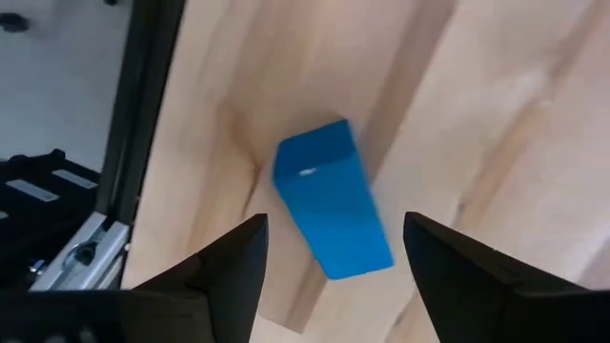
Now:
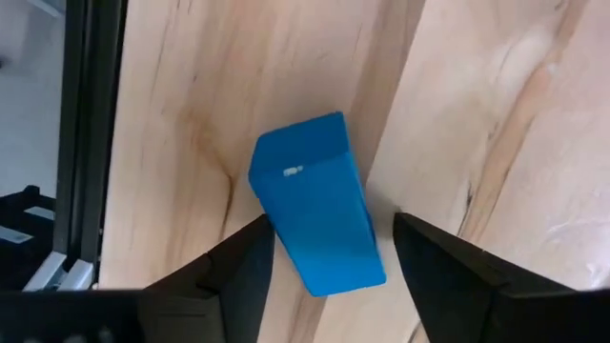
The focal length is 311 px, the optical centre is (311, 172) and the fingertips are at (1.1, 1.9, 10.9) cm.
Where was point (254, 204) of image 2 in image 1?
[274, 193]
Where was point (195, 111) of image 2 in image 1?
[233, 104]
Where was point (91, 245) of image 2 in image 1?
[129, 208]
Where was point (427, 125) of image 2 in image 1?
[433, 140]
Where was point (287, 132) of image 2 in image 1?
[305, 139]
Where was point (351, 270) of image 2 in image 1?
[358, 252]
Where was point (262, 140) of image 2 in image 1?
[284, 145]
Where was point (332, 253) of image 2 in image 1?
[342, 236]
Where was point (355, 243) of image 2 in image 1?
[365, 232]
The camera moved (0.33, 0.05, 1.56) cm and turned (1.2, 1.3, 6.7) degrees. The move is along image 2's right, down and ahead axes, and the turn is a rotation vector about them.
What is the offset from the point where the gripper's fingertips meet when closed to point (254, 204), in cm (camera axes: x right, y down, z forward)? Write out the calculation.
Match in image 1: (274, 193)
Lens distortion: small
Corrected for the turn = (274, 193) rotated by (-1.2, -1.3, -6.7) degrees = (270, 204)
Parallax in x = 270 − 254 = 16 px
Pixels from centre = 270 − 311 = -41 px
Depth = (focal length × move right − pixels from centre × move ahead) / parallax = (311 × 0.33 − (-41) × 1.56) / 16 = (102.63 − (-63.96)) / 16 = 166.59 / 16 = 10.4 cm
Right of the camera = (x − centre x) × depth / focal length = (254 − 311) × 10.4 / 311 = -1.9 cm
Down from the camera = (y − centre y) × depth / focal length = (204 − 172) × 10.4 / 311 = 1.1 cm
From the fingertips = (right, down, depth) − fingertips = (-1.9, 1.1, 10.4) − (1.1, 1.9, 10.9) = (-3.0, -0.8, -0.5) cm
If I closed now, would that point be between the fingertips? maybe
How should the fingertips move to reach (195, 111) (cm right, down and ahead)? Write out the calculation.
Match in image 1: (233, 104)
Lens distortion: small
Corrected for the turn = (233, 104) rotated by (-1.2, -1.3, -6.7) degrees = (219, 120)
Parallax in x = 219 − 195 = 24 px
Pixels from centre = 219 − 311 = -92 px
Depth = (focal length × move right − pixels from centre × move ahead) / parallax = (311 × 0.33 − (-92) × 1.56) / 24 = (102.63 − (-143.52)) / 24 = 246.15 / 24 = 10.3 cm
Right of the camera = (x − centre x) × depth / focal length = (195 − 311) × 10.3 / 311 = -3.8 cm
Down from the camera = (y − centre y) × depth / focal length = (111 − 172) × 10.3 / 311 = -2.0 cm
From the fingertips = (right, down, depth) − fingertips = (-3.8, -2.0, 10.3) − (1.1, 1.9, 10.9) = (-4.9, -3.9, -0.6) cm
If I closed now, would that point be between the fingertips? no
